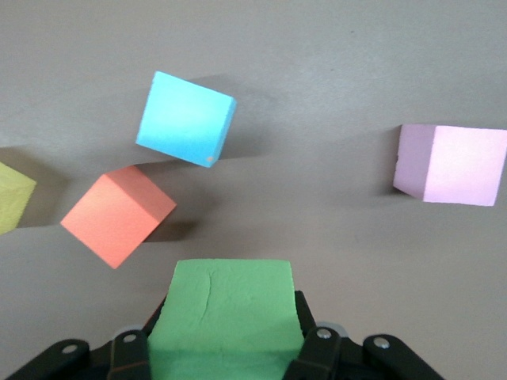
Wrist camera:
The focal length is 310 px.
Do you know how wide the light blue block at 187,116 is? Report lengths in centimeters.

~6.4 centimeters

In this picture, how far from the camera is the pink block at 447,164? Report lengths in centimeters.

~24.3 centimeters

